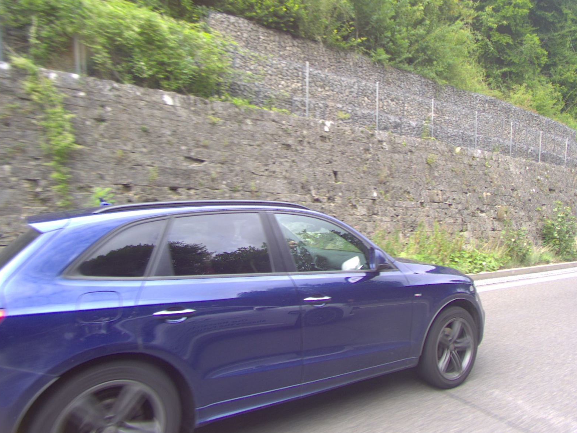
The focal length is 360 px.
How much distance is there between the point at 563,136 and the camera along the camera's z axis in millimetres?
19911

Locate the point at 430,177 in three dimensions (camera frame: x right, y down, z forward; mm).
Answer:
(4324, -1134, 10792)

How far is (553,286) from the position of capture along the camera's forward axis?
799 cm

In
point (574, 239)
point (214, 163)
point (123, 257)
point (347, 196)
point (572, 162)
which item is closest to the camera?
point (123, 257)

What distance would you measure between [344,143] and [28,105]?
6573 millimetres

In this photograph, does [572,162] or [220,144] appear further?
[572,162]

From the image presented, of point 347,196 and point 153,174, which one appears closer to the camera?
point 153,174

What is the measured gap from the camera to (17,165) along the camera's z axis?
582cm

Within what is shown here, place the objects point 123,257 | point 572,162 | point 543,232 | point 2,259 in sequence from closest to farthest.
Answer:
point 2,259
point 123,257
point 543,232
point 572,162

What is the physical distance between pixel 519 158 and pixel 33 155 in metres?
15.7

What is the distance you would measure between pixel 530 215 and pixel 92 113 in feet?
47.6

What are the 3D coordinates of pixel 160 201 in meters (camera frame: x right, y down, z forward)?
(-2.36, -0.27, 6.78)

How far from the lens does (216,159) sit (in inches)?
294

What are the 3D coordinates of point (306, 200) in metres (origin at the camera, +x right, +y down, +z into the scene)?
(0.43, -0.35, 8.30)

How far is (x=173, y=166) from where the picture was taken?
276 inches

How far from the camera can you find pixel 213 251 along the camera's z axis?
2.42 m

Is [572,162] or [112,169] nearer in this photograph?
[112,169]

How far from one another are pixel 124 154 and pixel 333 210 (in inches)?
182

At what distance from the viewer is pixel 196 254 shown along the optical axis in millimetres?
2127

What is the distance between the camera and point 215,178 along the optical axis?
7390mm

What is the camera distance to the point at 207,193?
724cm

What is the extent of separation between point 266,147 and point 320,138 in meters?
1.62

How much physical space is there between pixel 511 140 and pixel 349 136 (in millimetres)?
9851
